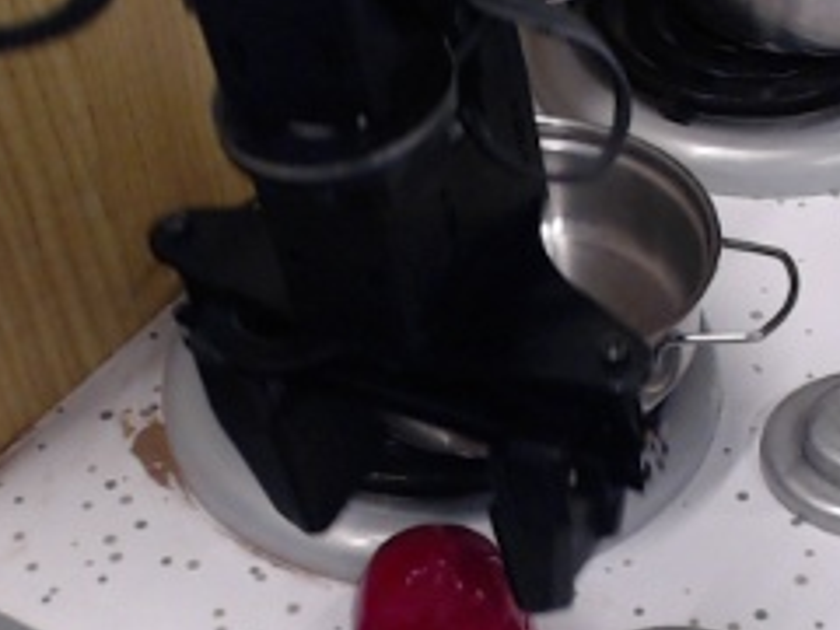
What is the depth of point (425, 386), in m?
0.38
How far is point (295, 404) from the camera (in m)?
0.41
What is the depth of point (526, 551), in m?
0.39
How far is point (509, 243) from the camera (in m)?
0.38
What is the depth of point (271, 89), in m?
0.33
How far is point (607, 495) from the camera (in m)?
0.40
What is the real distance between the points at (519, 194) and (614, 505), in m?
0.06
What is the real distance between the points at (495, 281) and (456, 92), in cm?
4.2
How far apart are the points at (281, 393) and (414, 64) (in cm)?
8.7
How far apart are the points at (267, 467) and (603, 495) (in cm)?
6.6
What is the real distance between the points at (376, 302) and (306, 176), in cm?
3.5
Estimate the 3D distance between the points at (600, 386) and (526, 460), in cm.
2.1
